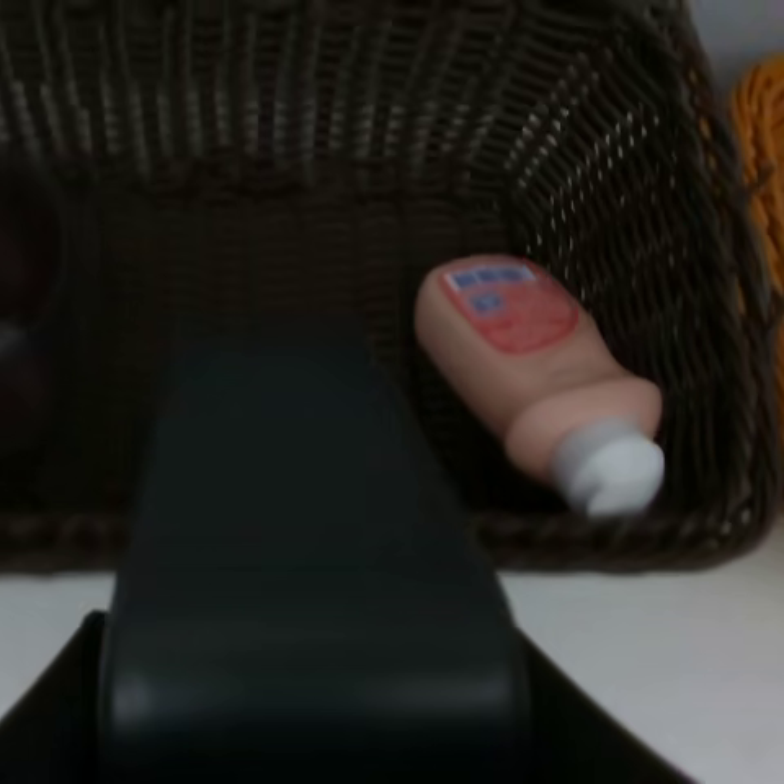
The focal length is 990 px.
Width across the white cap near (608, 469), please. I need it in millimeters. Approximately 27 millimeters.
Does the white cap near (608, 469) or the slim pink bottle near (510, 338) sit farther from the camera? The more distant is the slim pink bottle.
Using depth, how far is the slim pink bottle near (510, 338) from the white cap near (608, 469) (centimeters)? It's about 5.8 centimeters.
